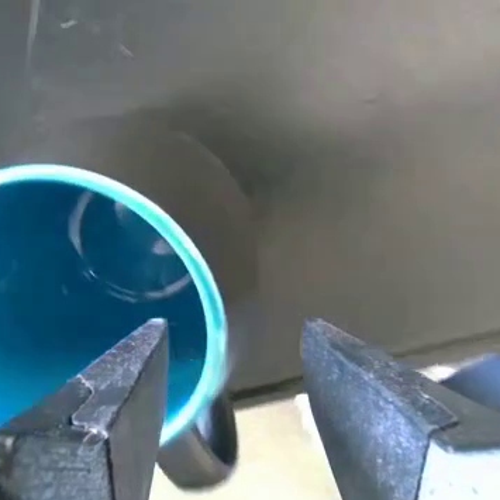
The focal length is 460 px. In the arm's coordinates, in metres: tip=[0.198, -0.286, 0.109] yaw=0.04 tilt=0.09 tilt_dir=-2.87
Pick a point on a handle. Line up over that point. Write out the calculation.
Handle: pixel (197, 458)
Where the gripper would land: (237, 213)
Error right in the image ≈ -0.012 m
Error up in the image ≈ -0.065 m
Image right, in the arm's axes = (cos(yaw), sin(yaw)) = (cos(0.04), sin(0.04)) = (0.999, 0.040)
Image up, in the arm's axes = (-sin(yaw), cos(yaw)) = (-0.040, 0.999)
Move = error right × image right + error up × image up = -0.012 × (0.999, 0.040) + (-0.065) × (-0.040, 0.999) = (-0.009, -0.065) m
Goal = tip + move = (0.198, -0.286) + (-0.009, -0.065) = (0.189, -0.351) m
Length of the move = √((-0.009)² + (-0.065)²) = 0.066 m
Lined up before moving (within 0.02 m)? 0.066 ≥ 0.02, so no
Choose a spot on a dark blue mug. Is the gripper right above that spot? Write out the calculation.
Dark blue mug: pixel (88, 244)
Where the gripper would land: (237, 213)
Error right in the image ≈ -0.073 m
Error up in the image ≈ -0.017 m
Image right, in the arm's axes = (cos(yaw), sin(yaw)) = (cos(0.04), sin(0.04)) = (0.999, 0.040)
Image up, in the arm's axes = (-sin(yaw), cos(yaw)) = (-0.040, 0.999)
Move = error right × image right + error up × image up = -0.073 × (0.999, 0.040) + (-0.017) × (-0.040, 0.999) = (-0.072, -0.020) m
Goal = tip + move = (0.198, -0.286) + (-0.072, -0.020) = (0.126, -0.306) m
Length of the move = √((-0.072)² + (-0.020)²) = 0.075 m
Lined up (within 0.02 m)? 0.075 ≥ 0.02, so no
